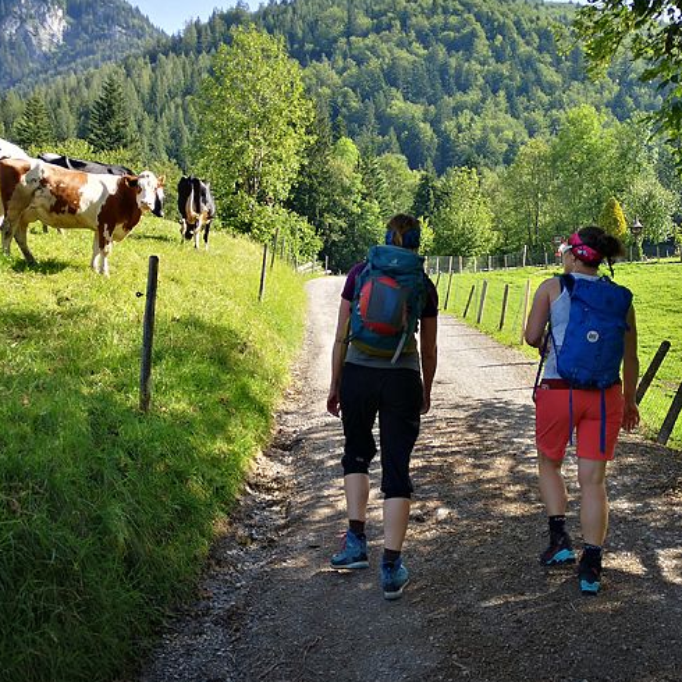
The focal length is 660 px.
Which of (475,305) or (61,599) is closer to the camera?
(61,599)

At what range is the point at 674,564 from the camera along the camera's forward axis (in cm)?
484

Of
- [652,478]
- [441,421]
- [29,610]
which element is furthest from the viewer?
[441,421]

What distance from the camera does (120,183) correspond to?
1085 cm

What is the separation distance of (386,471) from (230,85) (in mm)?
29903

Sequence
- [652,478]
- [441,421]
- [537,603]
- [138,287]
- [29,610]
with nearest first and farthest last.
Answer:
[29,610] → [537,603] → [652,478] → [441,421] → [138,287]

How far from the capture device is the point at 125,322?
8.48 metres

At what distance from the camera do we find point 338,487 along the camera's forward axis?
6648 millimetres

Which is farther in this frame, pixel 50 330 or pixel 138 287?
pixel 138 287

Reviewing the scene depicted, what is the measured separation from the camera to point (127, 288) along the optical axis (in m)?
10.4

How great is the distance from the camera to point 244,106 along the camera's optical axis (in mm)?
30976

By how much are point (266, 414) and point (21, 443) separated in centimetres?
430

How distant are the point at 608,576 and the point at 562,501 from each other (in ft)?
1.89

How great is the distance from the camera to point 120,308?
909 centimetres

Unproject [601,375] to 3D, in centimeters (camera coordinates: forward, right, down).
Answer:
(429, 170, 22)

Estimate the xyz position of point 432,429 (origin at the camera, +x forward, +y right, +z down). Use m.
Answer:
(8.65, 1.20, 1.16)

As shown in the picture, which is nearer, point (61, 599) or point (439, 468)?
point (61, 599)

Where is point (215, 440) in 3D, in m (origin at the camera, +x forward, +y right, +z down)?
(6.67, -1.28, 1.01)

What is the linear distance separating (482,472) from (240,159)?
2642 centimetres

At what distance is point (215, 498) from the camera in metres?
5.73

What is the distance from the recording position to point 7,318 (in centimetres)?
760

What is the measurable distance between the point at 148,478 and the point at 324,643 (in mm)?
1980

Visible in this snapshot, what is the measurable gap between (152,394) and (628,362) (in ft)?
14.9
